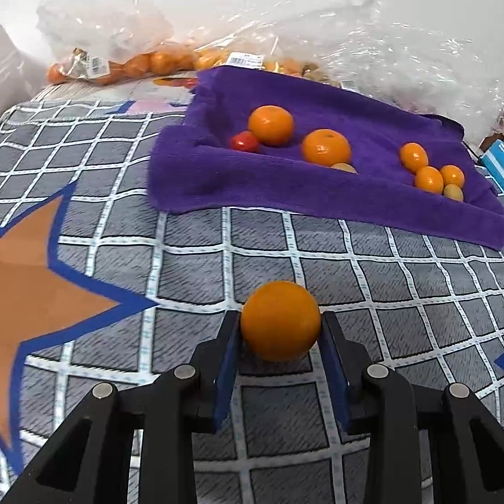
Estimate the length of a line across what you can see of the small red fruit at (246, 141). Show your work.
Actual span: about 2.1 cm
Edge pixels: (230, 141), (258, 141)
Span in pixels = 258 - 230 = 28 px
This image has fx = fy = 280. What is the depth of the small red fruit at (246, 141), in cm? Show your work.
Distance = focal length * actual span / span in pixels = 280 * 2.1 / 28 = 21.0 cm
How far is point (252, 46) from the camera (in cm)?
32.6
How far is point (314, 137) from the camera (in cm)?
21.3
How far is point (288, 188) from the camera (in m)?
0.180
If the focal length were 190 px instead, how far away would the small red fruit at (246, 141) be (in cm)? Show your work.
Distance = focal length * actual span / span in pixels = 190 * 2.1 / 28 = 14.2 cm
